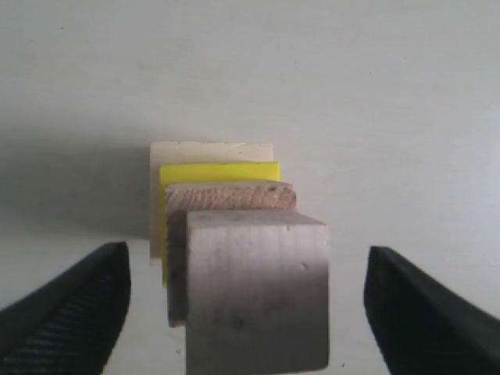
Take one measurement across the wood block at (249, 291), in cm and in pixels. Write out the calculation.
Physical span ~ 3.9 cm
Edge pixels: (188, 291), (328, 292)
Span in pixels = sqrt((328 - 188)**2 + (292 - 291)**2) = 140 px
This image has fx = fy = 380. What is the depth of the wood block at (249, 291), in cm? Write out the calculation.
Depth = focal length * physical span / span in pixels = 380 * 3.9 / 140 = 10.6 cm
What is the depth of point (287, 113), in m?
0.334
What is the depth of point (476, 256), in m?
0.364
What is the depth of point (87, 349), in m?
0.092
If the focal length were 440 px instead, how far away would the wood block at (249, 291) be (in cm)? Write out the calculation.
Depth = focal length * physical span / span in pixels = 440 * 3.9 / 140 = 12.3 cm
